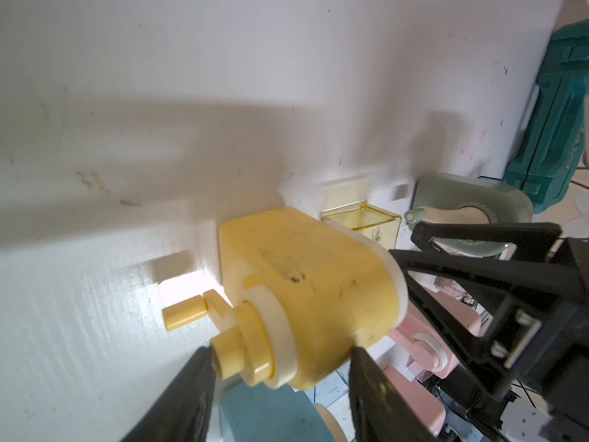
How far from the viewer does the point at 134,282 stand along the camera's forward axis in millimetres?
119

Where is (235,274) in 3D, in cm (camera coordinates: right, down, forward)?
(-3.1, 2.6, 12.7)

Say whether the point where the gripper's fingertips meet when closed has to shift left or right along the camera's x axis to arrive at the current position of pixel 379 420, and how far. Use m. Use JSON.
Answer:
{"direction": "right", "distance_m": 0.028}

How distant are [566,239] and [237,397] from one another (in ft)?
0.751

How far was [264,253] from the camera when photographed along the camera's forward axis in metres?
0.109

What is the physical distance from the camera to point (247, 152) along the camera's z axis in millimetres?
133

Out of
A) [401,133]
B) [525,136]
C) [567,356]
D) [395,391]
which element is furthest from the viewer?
[525,136]

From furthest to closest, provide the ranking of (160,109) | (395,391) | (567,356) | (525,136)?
(525,136) → (567,356) → (160,109) → (395,391)

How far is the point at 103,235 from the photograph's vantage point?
4.13 inches

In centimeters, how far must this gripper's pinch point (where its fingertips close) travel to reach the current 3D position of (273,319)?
2.1

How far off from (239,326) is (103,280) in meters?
0.074

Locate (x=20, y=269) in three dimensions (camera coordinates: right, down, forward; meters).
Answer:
(-0.108, 0.018, 0.091)

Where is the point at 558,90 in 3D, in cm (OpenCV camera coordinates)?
(36.0, -16.7, 35.6)

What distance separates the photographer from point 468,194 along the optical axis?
22.0 centimetres

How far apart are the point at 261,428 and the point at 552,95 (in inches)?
20.29

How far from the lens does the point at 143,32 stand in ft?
0.301

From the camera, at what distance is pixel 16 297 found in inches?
3.66

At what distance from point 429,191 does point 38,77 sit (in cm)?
27.4

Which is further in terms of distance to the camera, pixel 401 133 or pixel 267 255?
pixel 401 133

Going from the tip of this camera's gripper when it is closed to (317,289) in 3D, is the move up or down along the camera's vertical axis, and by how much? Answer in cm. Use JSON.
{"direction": "up", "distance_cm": 2.6}

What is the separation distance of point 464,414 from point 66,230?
2.159 ft

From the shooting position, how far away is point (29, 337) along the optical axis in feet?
0.326

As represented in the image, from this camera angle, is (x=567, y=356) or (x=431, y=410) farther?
(x=431, y=410)

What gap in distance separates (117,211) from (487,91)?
375 mm

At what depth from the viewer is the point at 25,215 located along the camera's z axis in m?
0.087

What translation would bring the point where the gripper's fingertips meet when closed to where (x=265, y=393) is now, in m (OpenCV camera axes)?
(-0.017, 0.067, 0.083)

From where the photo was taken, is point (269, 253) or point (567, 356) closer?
point (269, 253)
